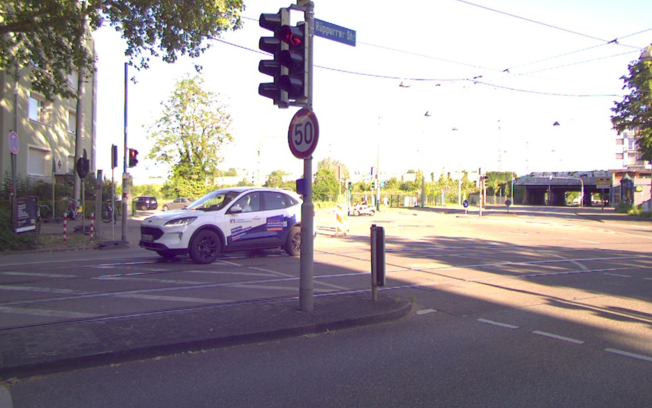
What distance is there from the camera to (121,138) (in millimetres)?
15801

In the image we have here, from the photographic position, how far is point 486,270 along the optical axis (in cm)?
1036

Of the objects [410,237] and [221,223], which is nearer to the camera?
[221,223]

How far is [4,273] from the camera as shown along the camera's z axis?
8223 millimetres

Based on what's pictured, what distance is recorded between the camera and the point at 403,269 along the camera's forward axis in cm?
989

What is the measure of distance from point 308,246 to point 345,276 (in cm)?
413

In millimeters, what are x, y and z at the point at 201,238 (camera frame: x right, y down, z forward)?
(-2675, 713, 10691)

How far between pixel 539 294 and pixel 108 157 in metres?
11.9

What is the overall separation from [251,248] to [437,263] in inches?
187

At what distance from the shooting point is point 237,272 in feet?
29.4

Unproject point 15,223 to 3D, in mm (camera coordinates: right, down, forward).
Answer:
(-8394, 524, 13042)

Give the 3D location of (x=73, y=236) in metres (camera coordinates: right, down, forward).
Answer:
(-7.70, 0.97, 14.86)

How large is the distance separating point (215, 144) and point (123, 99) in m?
44.6

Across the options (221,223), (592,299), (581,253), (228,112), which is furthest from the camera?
(228,112)

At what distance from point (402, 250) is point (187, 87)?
4666 cm

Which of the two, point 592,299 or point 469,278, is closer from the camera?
point 592,299

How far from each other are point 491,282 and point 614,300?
1842mm

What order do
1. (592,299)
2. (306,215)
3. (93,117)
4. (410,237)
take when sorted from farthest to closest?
1. (93,117)
2. (410,237)
3. (306,215)
4. (592,299)

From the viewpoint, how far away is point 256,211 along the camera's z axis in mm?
11750

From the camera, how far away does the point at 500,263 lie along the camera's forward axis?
1125cm

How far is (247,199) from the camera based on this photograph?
1172cm

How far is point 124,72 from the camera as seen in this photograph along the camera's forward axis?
16.0m

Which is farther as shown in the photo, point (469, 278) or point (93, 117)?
point (93, 117)
